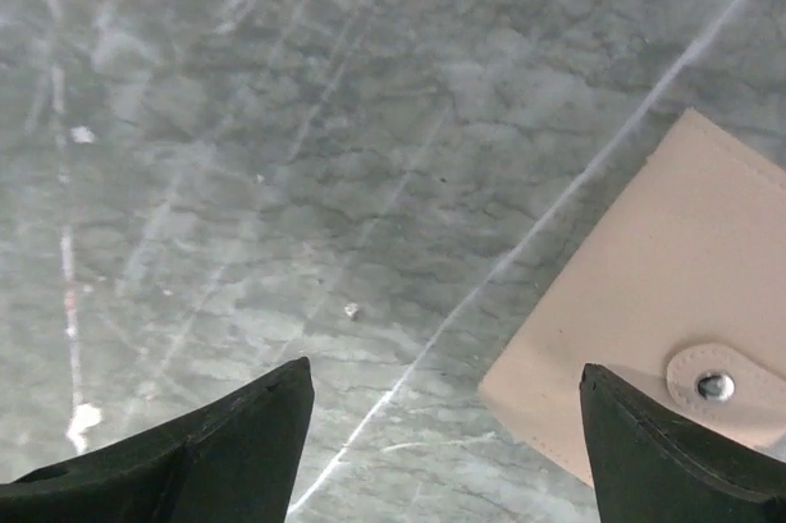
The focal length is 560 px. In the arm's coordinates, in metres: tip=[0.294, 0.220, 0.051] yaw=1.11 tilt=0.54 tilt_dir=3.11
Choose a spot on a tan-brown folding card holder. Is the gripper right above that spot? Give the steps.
Tan-brown folding card holder: pixel (731, 288)
Where the gripper would land: (477, 316)
Gap right in the picture ≈ 0.075 m
Gap up in the picture ≈ 0.020 m
Picture right, in the arm's axes = (cos(yaw), sin(yaw)) = (cos(1.11), sin(1.11)) = (0.445, 0.896)
Picture up, in the arm's axes = (-sin(yaw), cos(yaw)) = (-0.896, 0.445)
Move = gap right × picture right + gap up × picture up = 0.075 × (0.445, 0.896) + 0.020 × (-0.896, 0.445) = (0.015, 0.076) m
New position = tip + move = (0.294, 0.220) + (0.015, 0.076) = (0.309, 0.296) m
Length of the move = √(0.015² + 0.076²) = 0.077 m
Lined up (within 0.02 m)? 0.077 ≥ 0.02, so no
